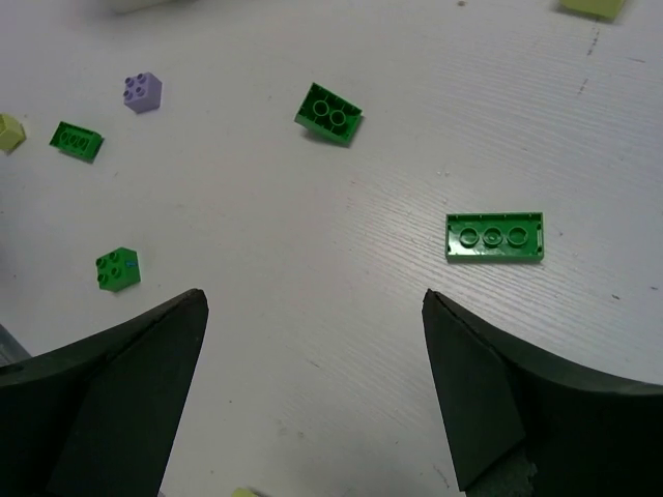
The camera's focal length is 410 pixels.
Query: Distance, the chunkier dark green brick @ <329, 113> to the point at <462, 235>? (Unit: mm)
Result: 152
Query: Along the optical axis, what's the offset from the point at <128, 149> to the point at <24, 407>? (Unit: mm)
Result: -373
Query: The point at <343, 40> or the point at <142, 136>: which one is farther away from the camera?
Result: point at <142, 136>
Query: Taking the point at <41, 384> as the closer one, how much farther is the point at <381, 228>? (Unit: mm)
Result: 254
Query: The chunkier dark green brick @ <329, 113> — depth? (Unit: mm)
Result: 344
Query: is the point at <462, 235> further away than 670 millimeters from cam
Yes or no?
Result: no
